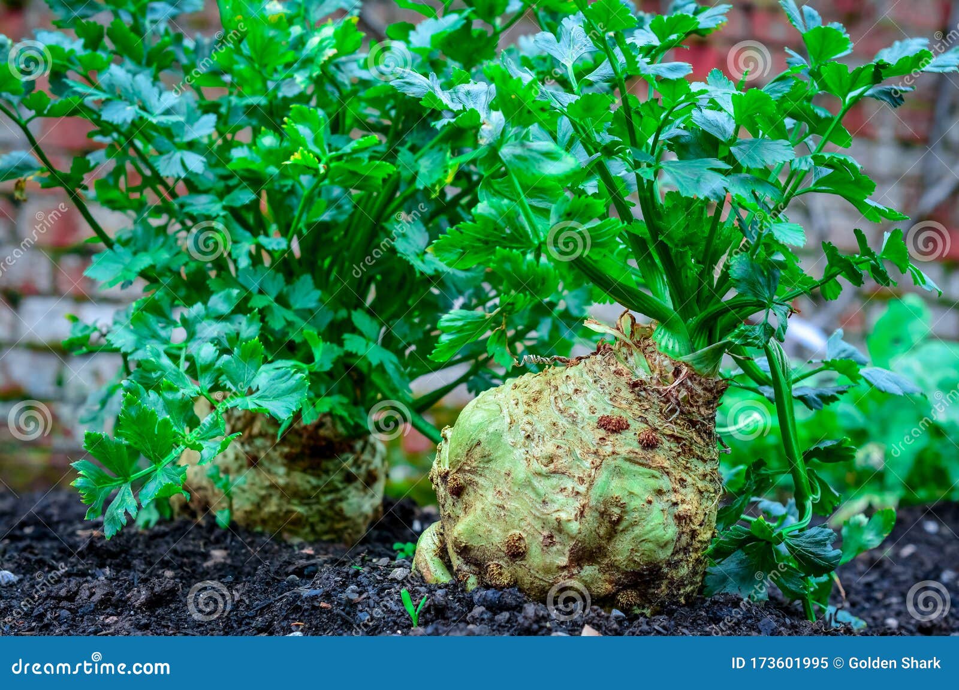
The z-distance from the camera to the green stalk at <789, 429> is 0.51m.
